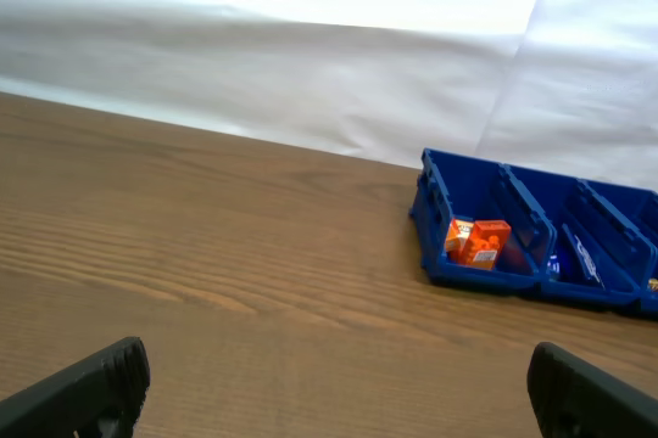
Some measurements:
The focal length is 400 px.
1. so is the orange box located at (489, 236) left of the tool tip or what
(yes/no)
no
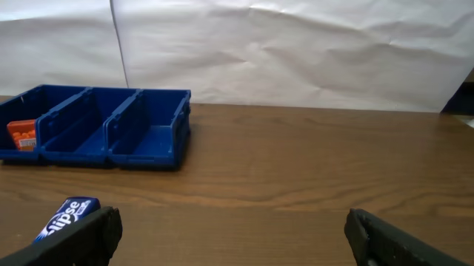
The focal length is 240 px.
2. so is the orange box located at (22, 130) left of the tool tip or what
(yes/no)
yes
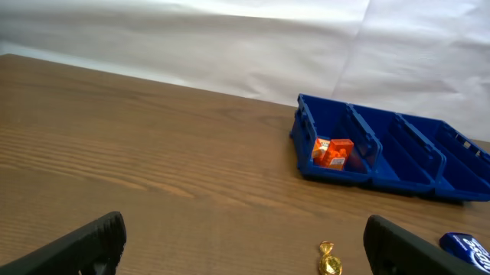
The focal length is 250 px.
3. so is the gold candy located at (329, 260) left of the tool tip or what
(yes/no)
no
